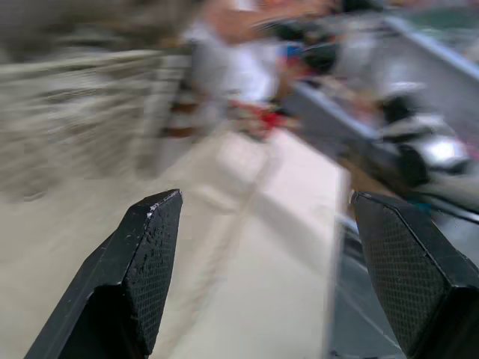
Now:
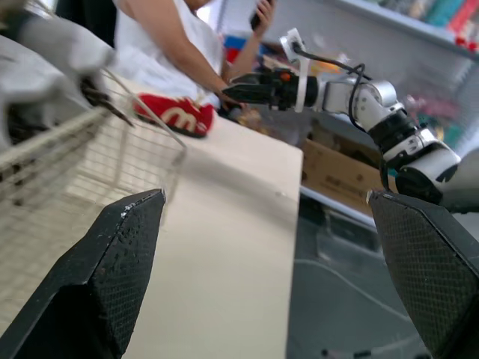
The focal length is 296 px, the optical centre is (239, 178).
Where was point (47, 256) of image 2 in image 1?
hidden
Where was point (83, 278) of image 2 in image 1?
on the gripper
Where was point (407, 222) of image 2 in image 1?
on the gripper
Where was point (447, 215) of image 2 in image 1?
on the gripper
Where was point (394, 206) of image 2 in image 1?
on the gripper
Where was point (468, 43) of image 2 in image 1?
out of view
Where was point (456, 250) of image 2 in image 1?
on the gripper
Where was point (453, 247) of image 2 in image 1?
on the gripper
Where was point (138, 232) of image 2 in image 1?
on the gripper
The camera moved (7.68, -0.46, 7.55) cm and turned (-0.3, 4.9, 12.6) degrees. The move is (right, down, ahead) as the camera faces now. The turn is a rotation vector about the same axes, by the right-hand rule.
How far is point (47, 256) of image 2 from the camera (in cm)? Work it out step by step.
Match in image 1: hidden, so can't triangulate
Depth ≈ 27.2 cm
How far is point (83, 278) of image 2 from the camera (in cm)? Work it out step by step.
Match in image 1: it moves with the camera, so can't triangulate
Depth ≈ 5.6 cm
